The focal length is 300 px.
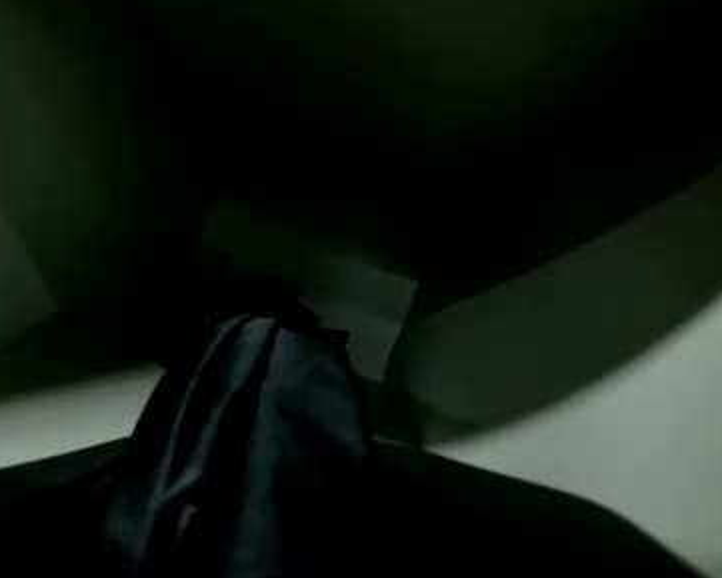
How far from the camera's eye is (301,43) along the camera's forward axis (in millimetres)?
153

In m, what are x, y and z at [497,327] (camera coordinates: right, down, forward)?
(0.095, 0.025, 0.217)

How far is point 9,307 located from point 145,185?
14.7cm

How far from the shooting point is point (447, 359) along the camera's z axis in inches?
10.57

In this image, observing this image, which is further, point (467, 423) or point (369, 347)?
point (369, 347)

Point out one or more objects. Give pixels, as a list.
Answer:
- umbrella (245,435)

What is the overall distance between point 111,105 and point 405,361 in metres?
0.36

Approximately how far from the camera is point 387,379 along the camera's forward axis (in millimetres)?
382

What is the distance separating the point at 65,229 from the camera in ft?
0.40

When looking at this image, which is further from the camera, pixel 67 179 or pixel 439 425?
pixel 439 425

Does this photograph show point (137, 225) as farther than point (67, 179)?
Yes

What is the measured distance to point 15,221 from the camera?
0.08 metres

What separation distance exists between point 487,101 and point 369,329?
0.28m

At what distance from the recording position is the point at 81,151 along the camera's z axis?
11.7 centimetres

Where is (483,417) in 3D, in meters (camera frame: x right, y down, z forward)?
(0.079, 0.078, 0.189)

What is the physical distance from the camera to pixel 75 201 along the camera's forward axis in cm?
12.4

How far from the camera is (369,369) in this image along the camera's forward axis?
39.4 centimetres

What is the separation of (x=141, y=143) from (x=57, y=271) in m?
0.12
